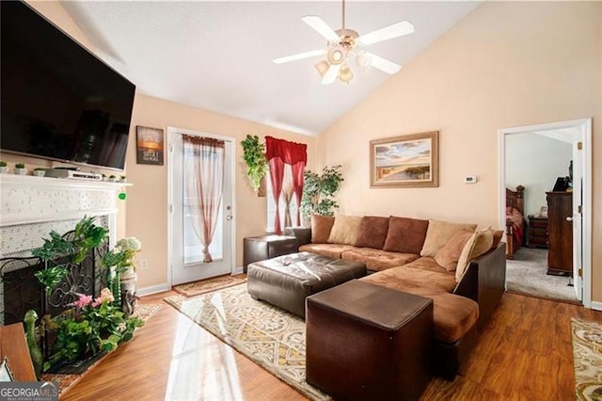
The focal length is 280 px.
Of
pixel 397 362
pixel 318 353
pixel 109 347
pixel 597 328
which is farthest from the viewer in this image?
pixel 597 328

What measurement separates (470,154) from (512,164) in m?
3.84

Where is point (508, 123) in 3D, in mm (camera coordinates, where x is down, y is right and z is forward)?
(-953, 2579, 3449)

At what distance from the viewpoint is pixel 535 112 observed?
3268 millimetres

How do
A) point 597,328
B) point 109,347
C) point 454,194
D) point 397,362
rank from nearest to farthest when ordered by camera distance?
point 397,362, point 109,347, point 597,328, point 454,194

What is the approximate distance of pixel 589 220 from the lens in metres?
2.98

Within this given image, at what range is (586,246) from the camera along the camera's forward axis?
9.89 feet

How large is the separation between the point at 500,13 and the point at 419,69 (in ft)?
3.49

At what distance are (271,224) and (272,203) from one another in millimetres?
361

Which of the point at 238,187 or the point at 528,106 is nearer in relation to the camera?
the point at 528,106

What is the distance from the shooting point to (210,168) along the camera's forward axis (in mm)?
3986

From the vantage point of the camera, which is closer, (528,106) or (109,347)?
(109,347)

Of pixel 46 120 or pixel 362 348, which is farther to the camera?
pixel 46 120

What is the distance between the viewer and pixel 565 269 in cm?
391

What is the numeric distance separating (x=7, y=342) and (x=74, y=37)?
7.77 feet

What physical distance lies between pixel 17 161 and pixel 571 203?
605cm

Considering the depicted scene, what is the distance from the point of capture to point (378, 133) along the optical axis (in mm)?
4645

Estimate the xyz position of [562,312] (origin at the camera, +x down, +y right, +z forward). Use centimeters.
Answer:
(115, 267, 284)

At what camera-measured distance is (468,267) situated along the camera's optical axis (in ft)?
7.44

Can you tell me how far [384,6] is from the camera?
307cm

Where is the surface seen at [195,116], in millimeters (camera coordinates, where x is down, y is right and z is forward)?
(-1173, -1475, 3865)

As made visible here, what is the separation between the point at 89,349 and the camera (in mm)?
2039

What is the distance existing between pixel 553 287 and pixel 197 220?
187 inches
